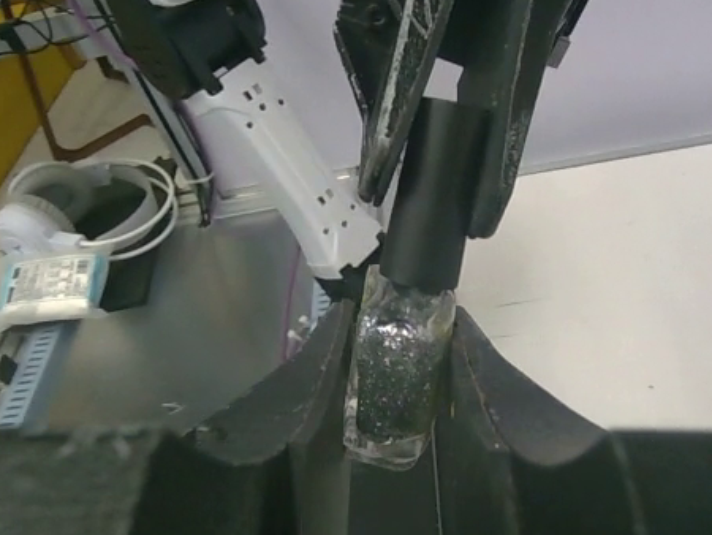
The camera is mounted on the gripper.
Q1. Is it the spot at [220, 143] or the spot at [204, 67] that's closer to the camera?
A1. spot at [204, 67]

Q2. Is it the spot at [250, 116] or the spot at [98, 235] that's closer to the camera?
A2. spot at [250, 116]

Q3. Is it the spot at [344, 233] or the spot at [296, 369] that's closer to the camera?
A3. spot at [296, 369]

